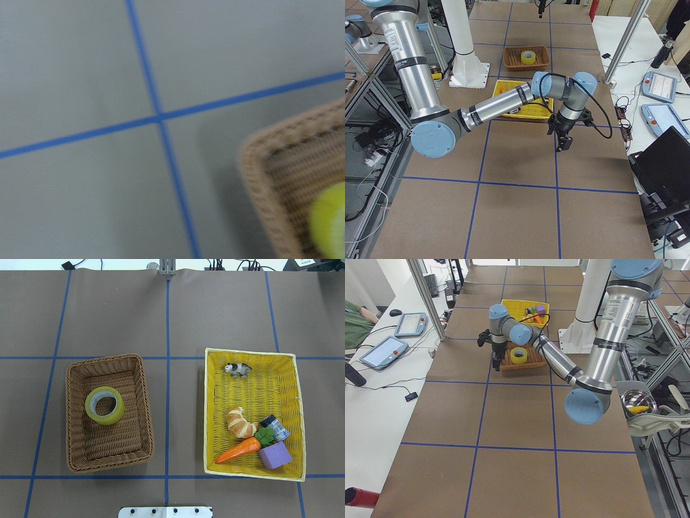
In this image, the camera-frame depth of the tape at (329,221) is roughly 29.1 cm.
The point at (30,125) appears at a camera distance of 36.9 cm.
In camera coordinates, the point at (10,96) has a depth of 37.2 cm.
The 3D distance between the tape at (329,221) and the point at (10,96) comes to 46.0 cm.
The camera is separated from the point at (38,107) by 36.9 cm.
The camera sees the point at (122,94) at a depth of 36.1 cm.
